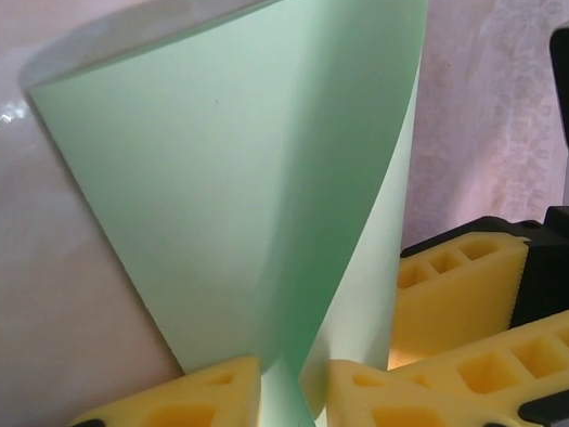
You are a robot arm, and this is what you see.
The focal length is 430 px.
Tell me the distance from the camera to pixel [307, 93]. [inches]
3.4 inches.
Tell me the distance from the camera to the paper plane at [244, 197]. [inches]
3.2 inches.
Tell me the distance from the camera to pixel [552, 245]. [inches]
4.3 inches.
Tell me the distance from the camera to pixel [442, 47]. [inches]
6.3 inches.
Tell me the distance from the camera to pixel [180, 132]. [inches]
2.8 inches.
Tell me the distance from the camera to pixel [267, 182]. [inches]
3.3 inches.
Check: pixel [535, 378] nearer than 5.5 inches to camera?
Yep.
